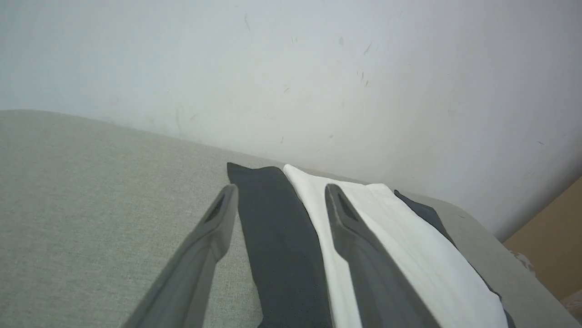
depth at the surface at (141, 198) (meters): 0.265
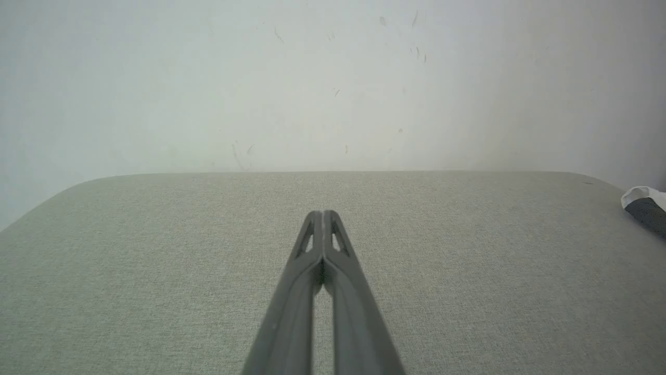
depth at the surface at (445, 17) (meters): 0.478
